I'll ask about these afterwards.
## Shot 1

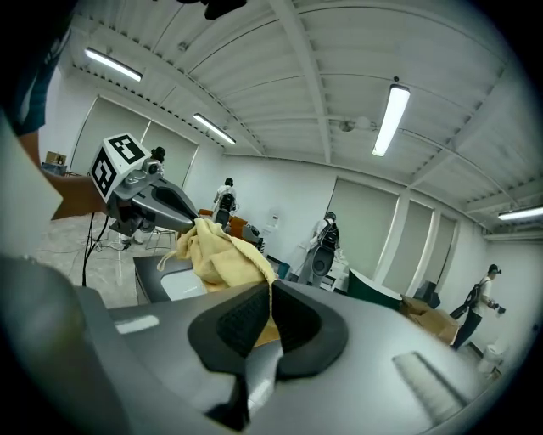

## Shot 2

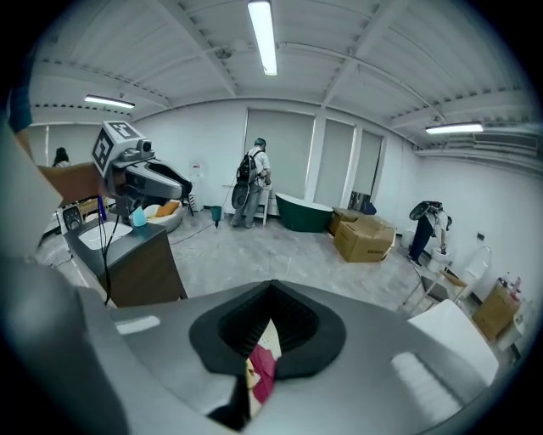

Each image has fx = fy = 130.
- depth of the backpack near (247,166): 206 cm.
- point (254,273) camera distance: 149 cm.
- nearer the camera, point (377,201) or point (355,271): Point (355,271).
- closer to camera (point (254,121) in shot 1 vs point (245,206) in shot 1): Point (254,121) in shot 1.
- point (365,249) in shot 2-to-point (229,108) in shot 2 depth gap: 75 cm.
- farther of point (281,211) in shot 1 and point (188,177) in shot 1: Point (188,177) in shot 1.
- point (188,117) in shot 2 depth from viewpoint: 254 cm.
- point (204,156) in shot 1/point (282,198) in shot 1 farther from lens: Point (204,156) in shot 1.
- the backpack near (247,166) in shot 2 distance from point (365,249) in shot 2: 234 cm.
